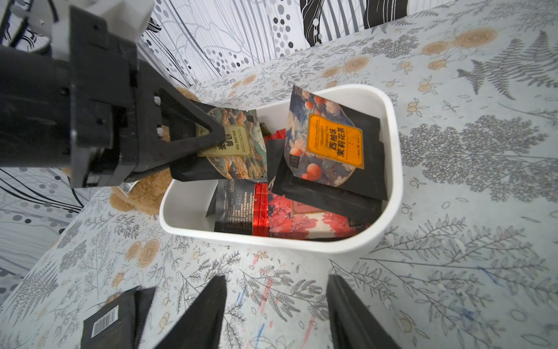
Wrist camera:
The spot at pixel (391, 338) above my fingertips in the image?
No.

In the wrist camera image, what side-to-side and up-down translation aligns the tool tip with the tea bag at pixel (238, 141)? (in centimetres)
Left by 3.9 centimetres, up by 2.9 centimetres.

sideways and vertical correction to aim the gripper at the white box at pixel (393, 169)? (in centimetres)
Right by 7.7 centimetres, up by 3.2 centimetres.

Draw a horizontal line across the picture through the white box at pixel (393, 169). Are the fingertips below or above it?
Below.

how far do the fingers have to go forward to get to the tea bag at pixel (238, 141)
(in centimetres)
About 12.2 centimetres.

